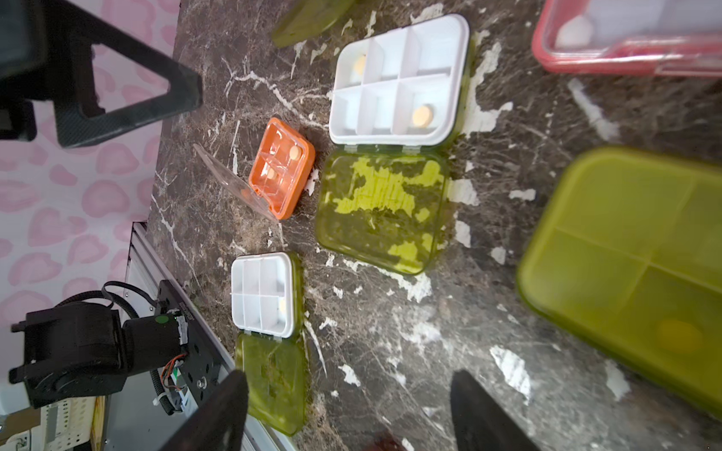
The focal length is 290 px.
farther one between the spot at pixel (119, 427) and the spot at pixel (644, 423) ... the spot at pixel (119, 427)
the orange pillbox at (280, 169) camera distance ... 25 cm
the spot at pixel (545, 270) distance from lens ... 12 cm
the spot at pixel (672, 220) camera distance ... 10 cm
